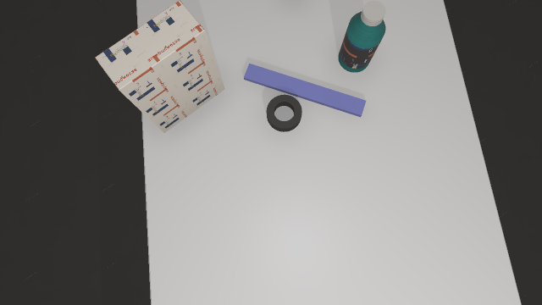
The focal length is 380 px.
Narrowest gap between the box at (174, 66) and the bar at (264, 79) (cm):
3.5
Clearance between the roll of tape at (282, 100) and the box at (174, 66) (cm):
7.8
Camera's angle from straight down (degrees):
13
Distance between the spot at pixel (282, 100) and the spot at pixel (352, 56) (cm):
12.5
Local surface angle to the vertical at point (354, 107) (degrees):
89
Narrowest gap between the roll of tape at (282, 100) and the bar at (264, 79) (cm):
0.9
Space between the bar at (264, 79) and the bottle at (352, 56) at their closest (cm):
4.3
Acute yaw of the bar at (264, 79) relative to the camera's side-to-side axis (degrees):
19
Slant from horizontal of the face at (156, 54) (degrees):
0
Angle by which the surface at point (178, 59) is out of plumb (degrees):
0
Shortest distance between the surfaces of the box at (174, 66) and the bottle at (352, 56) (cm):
19.3
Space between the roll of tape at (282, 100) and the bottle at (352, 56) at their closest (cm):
9.9
